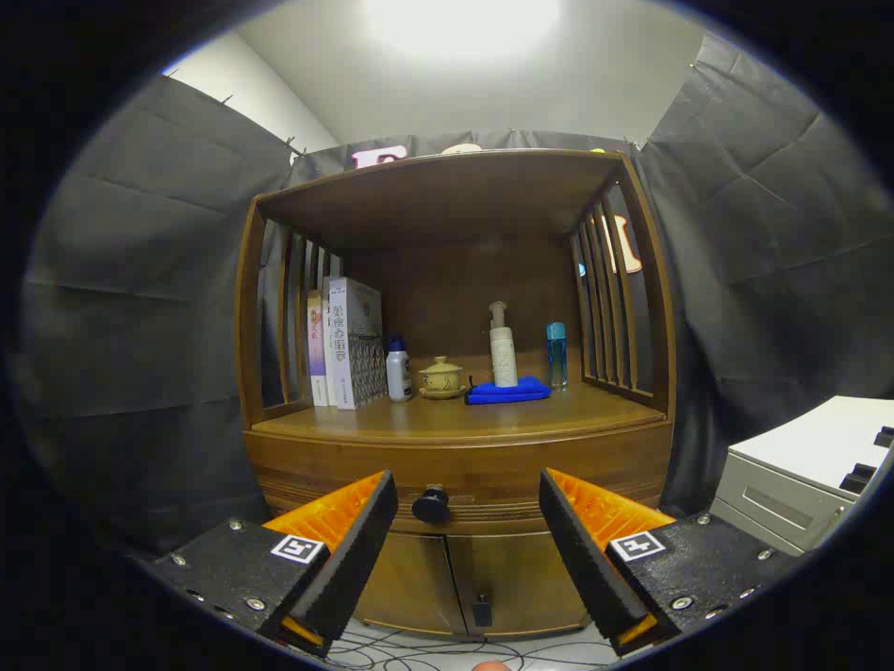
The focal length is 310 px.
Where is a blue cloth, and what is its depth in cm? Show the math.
Position in the image: (530, 389)
Endpoints: (467, 394), (547, 386)
Size in the image = √((547 − 467)² + (394 − 386)²) = 80 px
Physical size ≈ 13.2 cm
Depth = focal length × physical size ÷ size in the image = 310 × 13.2 ÷ 80 = 51.1 cm
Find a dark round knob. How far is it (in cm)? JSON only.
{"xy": [430, 509], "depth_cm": 26.2}
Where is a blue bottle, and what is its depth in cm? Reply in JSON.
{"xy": [555, 329], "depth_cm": 55.6}
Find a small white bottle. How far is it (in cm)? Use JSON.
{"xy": [501, 334], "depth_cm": 57.8}
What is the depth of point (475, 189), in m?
0.403
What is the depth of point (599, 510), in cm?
9.6
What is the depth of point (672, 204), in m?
0.936
